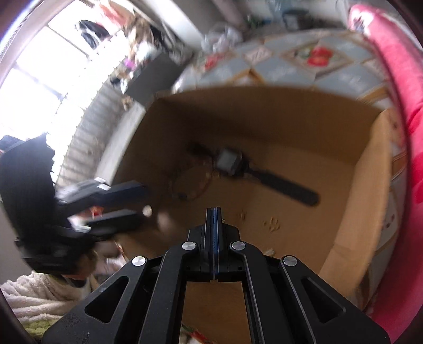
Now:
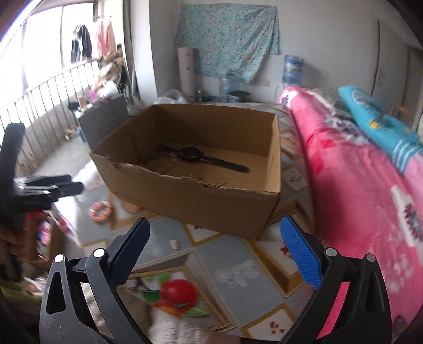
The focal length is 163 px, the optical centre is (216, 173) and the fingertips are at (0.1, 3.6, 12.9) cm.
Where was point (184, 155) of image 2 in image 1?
[222, 169]
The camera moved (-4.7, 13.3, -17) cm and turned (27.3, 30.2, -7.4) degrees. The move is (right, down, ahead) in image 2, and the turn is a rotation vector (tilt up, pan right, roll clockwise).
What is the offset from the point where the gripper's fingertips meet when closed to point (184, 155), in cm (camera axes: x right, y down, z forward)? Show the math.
Match in image 1: (222, 169)
Lens distortion: small
Corrected for the turn = (222, 169) rotated by (-27.3, -30.2, 7.4) degrees = (116, 254)
Disparity in y = 254 − 155 = 99 px
Pixels from centre = 254 − 173 = 81 px
Depth = (focal length × move down − pixels from centre × move ahead) ÷ disparity = (163 × 13.3 − 81 × (-17)) ÷ 99 = (2167.9 − (-1377)) ÷ 99 = 3544.9 ÷ 99 = 35.8 cm
Right of the camera = (x − centre x) × depth ÷ focal length = (184 − 216) × 35.8 ÷ 163 = -7.0 cm
Down from the camera = (y − centre y) × depth ÷ focal length = (155 − 173) × 35.8 ÷ 163 = -4.0 cm
From the fingertips = (right, down, depth) − fingertips = (-7.0, -4.0, 35.8) − (0.1, 3.6, 12.9) = (-7.1, -7.6, 22.9) cm
Between the fingers? no
